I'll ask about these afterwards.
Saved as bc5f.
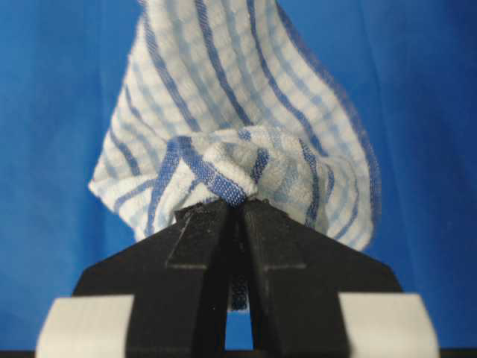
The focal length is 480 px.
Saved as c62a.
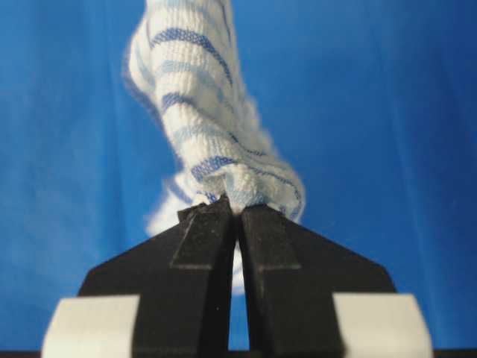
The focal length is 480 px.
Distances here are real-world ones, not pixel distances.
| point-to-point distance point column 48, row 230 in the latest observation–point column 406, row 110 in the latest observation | 360 mm |
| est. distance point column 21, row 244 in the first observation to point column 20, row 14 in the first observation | 242 mm |
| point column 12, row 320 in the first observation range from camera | 422 mm |
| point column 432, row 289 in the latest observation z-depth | 435 mm |
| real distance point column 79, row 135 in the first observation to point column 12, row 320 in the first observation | 182 mm |
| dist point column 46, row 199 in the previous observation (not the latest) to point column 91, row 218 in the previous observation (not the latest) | 50 mm |
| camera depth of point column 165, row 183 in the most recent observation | 469 mm |
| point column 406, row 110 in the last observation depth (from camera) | 464 mm |
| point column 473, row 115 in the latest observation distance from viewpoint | 436 mm |
